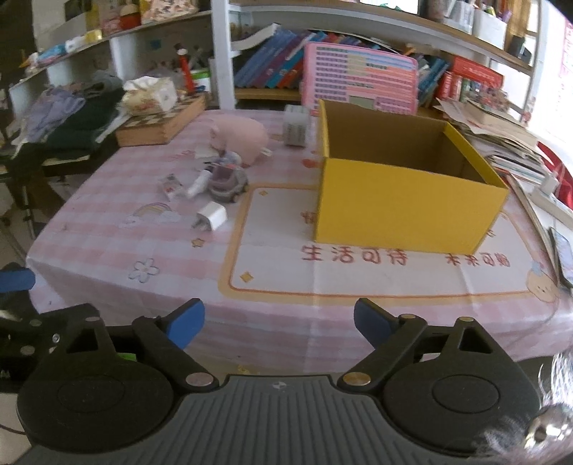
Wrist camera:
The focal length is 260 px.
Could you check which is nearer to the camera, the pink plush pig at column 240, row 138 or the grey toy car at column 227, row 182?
grey toy car
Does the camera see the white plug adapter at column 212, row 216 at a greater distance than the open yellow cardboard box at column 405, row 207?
Yes
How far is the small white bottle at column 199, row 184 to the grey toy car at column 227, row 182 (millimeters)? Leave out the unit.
52
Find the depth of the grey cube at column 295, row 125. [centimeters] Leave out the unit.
46.2
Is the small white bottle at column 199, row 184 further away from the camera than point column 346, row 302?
Yes
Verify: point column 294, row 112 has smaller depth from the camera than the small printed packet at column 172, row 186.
No
